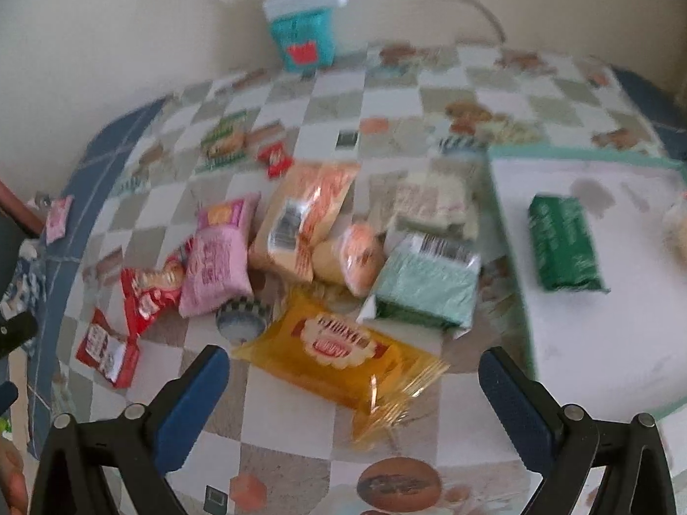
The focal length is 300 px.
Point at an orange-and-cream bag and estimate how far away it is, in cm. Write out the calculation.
Location: (305, 221)
Opposite edges: (272, 200), (332, 225)
Apparent size = √((332 − 272)² + (225 − 200)²) = 65 px
Physical size ≈ 4.8 cm
Distance from the camera = focal length × physical size ÷ apparent size = 300 × 4.8 ÷ 65 = 22.2 cm
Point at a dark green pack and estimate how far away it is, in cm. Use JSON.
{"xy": [567, 243], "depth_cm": 16.9}
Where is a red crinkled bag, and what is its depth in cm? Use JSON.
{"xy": [153, 292], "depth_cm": 19.8}
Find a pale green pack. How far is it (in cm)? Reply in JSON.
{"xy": [427, 289], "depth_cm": 17.7}
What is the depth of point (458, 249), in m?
0.185
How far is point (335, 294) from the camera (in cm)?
21.4
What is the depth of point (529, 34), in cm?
32.3
